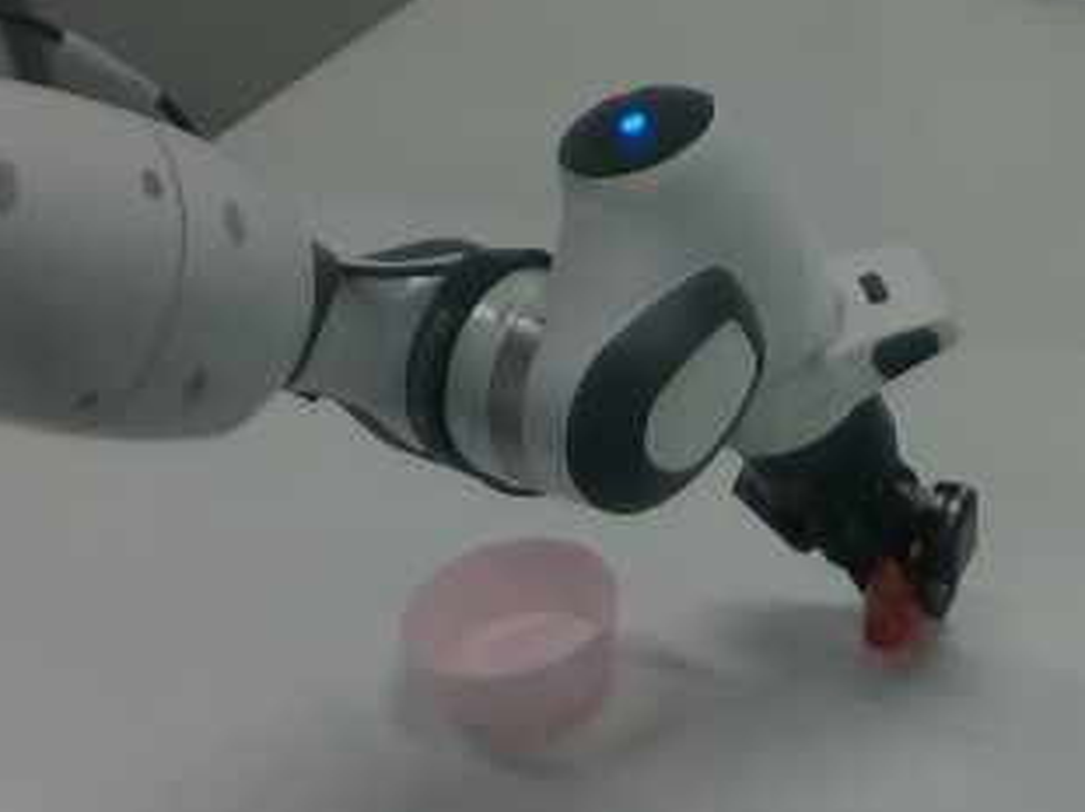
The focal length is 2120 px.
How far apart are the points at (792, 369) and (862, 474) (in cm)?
9.0
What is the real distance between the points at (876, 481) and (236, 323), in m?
0.410
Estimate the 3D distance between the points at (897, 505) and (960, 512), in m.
0.031
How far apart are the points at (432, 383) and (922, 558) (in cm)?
30.2
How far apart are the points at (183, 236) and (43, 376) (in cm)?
6.2
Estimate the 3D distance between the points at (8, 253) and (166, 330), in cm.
6.0
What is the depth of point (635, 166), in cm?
86.9
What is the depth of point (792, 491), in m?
1.020
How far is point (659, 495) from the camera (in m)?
0.893
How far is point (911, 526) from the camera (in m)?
1.079
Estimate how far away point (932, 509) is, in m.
1.039
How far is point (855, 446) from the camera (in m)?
1.007
